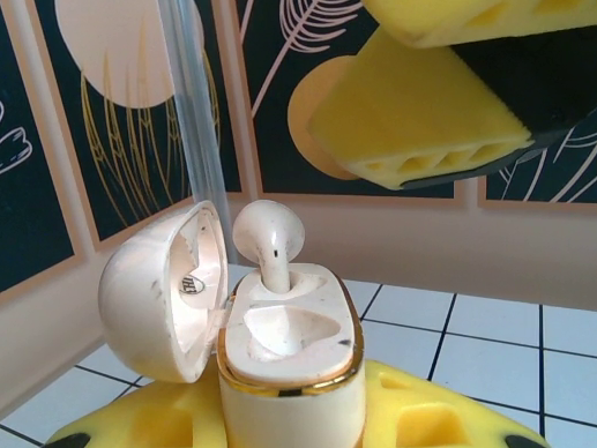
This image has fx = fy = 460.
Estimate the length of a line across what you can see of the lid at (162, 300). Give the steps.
True size ≈ 2.9 cm
Edges: (162, 217), (162, 380)
Apparent size = 380 − 217 = 163 px
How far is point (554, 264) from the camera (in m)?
0.600
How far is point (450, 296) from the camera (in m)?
0.602
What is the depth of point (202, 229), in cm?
9.7
